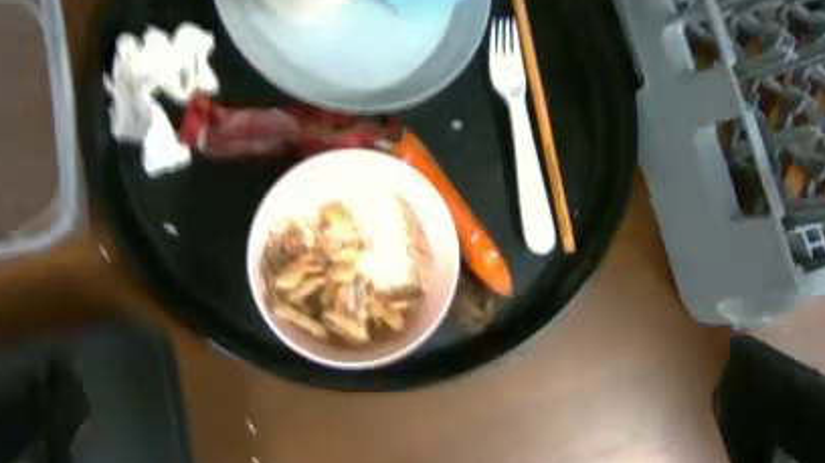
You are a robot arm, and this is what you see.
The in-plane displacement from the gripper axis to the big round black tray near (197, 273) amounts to 12.2 cm to the left and 16.5 cm down.
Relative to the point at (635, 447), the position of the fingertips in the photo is higher.
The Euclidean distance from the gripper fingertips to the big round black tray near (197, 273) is 31.5 cm.
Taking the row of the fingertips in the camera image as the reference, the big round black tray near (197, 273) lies above it.
